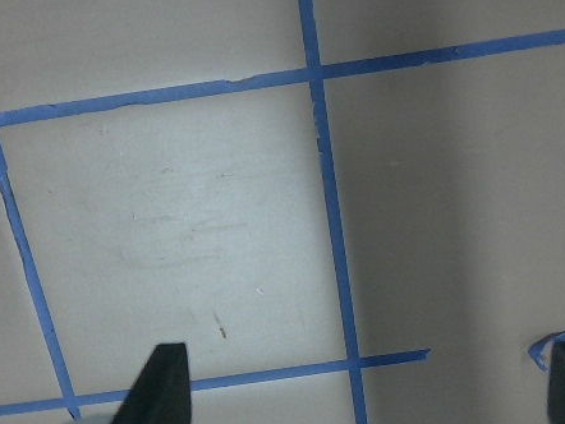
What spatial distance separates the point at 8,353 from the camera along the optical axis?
1.629 ft

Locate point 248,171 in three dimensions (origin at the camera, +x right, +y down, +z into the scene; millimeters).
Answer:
(-25, -30, 442)

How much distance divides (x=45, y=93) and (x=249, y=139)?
145 millimetres

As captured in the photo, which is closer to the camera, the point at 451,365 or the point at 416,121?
the point at 416,121

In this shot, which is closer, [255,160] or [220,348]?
[255,160]

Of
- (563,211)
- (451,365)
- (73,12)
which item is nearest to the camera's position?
(73,12)

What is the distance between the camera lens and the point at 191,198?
45.0cm

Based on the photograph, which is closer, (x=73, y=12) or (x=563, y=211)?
(x=73, y=12)

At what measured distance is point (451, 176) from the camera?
43.6 cm

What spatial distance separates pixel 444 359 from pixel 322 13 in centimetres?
28.9

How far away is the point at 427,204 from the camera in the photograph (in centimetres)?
44.4

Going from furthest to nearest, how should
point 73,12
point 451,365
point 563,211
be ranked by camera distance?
point 451,365 → point 563,211 → point 73,12

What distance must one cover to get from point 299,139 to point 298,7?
0.299 ft

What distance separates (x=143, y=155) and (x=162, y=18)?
3.81 inches

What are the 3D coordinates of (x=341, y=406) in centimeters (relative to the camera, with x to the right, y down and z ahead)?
(5.0, 16.4, 50.3)

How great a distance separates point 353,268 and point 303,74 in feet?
0.501

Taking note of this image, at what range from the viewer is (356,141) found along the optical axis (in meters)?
0.431

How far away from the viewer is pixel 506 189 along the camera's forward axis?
43.7cm

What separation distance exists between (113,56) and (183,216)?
123mm

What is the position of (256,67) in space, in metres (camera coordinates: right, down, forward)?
(-0.018, -0.101, 0.418)

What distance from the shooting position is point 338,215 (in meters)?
0.449

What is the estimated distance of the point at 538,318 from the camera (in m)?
0.470

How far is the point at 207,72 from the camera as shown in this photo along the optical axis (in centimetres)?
42.0
